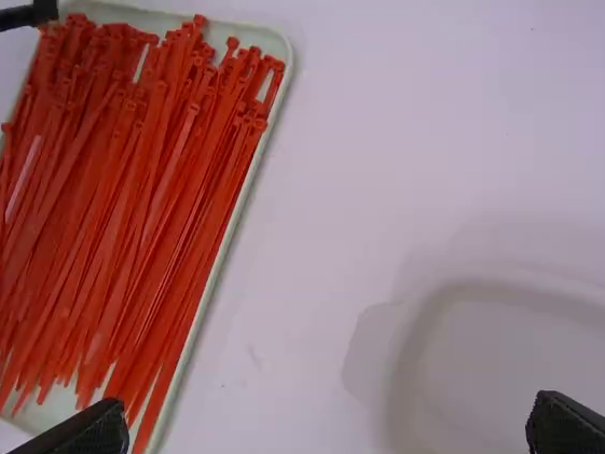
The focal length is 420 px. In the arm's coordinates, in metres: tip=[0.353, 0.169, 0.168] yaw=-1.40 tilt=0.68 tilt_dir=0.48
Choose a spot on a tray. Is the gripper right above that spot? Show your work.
Tray: at (32, 420)
Spot straight below the gripper: (398, 371)
Offset right in the image ≈ -0.307 m
Offset up in the image ≈ -0.045 m
Image right, in the arm's axes = (cos(yaw), sin(yaw)) = (cos(-1.40), sin(-1.40)) = (0.170, -0.985)
Image up, in the arm's axes = (-sin(yaw), cos(yaw)) = (0.985, 0.170)
Move = offset right × image right + offset up × image up = -0.307 × (0.170, -0.985) + (-0.045) × (0.985, 0.170) = (-0.097, 0.295) m
New position = tip + move = (0.353, 0.169) + (-0.097, 0.295) = (0.256, 0.464) m
Distance to move = √((-0.097)² + 0.295²) = 0.311 m
Lined up (within 0.02 m)? 0.311 ≥ 0.02, so no
